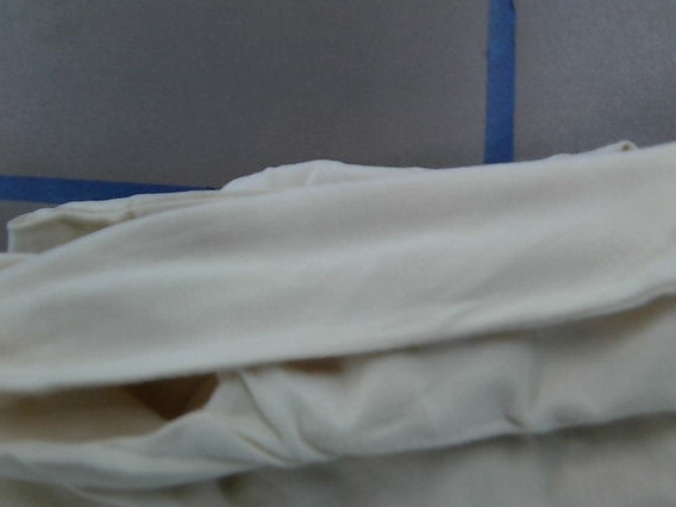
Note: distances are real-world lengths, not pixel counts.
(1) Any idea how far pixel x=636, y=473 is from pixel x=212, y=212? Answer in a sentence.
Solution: The estimated distance from pixel x=212, y=212 to pixel x=636, y=473 is 5.7 inches.
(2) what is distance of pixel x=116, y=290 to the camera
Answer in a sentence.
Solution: Pixel x=116, y=290 sits 6.2 inches from the camera.
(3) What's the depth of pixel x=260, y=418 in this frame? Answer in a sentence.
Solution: Along the camera's viewing axis, pixel x=260, y=418 is 6.0 inches out.
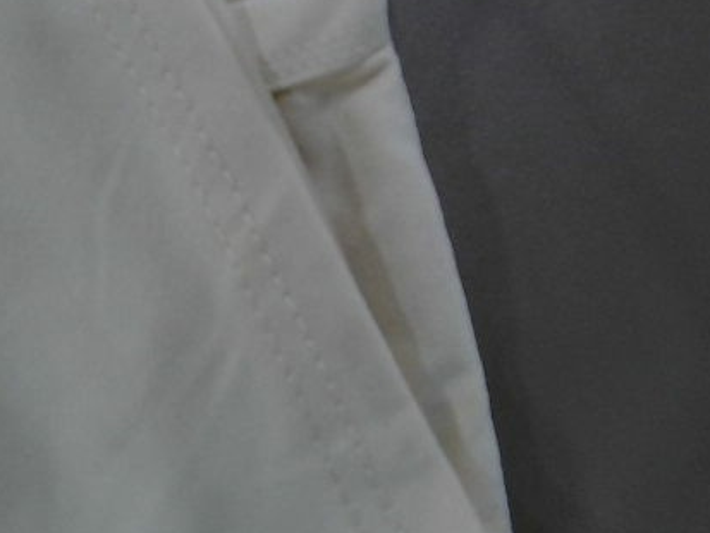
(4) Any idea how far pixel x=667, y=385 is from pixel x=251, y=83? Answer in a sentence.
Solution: The estimated distance from pixel x=251, y=83 to pixel x=667, y=385 is 3.7 inches.
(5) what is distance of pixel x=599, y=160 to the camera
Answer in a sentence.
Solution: Pixel x=599, y=160 sits 5.9 inches from the camera.
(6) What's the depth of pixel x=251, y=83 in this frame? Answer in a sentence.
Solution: Along the camera's viewing axis, pixel x=251, y=83 is 5.5 inches out.
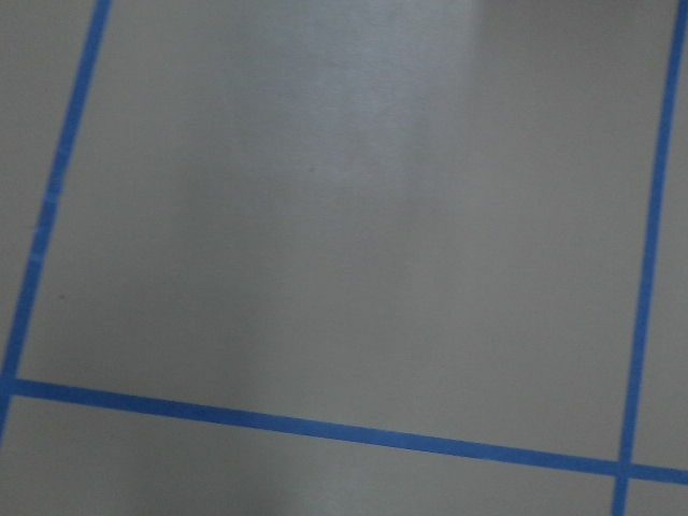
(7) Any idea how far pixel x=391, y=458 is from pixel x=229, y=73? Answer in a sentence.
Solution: The estimated distance from pixel x=229, y=73 to pixel x=391, y=458 is 10.8 inches.
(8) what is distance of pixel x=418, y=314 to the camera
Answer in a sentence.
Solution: Pixel x=418, y=314 sits 13.0 inches from the camera.
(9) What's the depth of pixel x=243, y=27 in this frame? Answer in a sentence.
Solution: Along the camera's viewing axis, pixel x=243, y=27 is 13.1 inches out.
